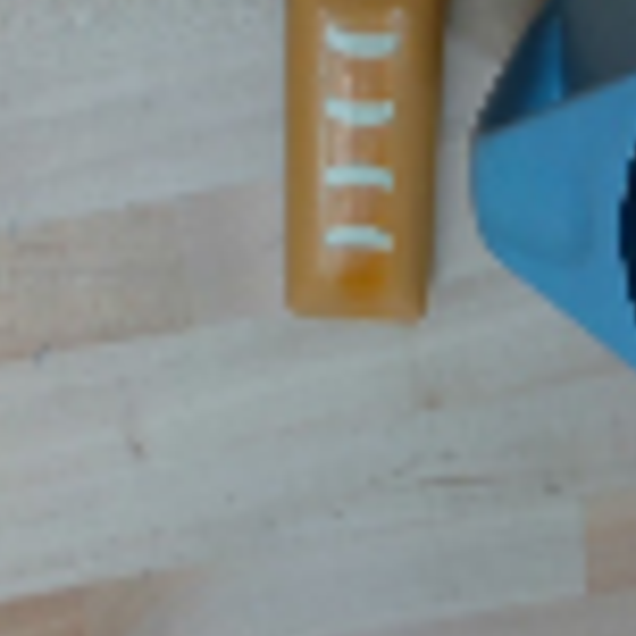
Question: What's the z-distance of the surface at [87, 523] from the camera?
Answer: Approx. 41.0 cm

Question: Where along the depth axis is the surface at [405, 514], counting from the camera?
Answer: Approx. 40.3 cm

Question: How distant is the surface at [623, 380] from the surface at [405, 514]?
Answer: Approx. 9.2 cm

Question: Could you estimate how far the surface at [472, 79] is from the camera?
Answer: Approx. 35.8 cm

Question: how far apart the surface at [564, 472] and the surface at [87, 523]
Answer: Approx. 18.7 cm

Question: Compute the depth of the surface at [87, 405] in camera coordinates.
Answer: Approx. 39.5 cm

Question: Quick check: how far is the surface at [87, 405] from the surface at [472, 79]?
Answer: Approx. 16.8 cm

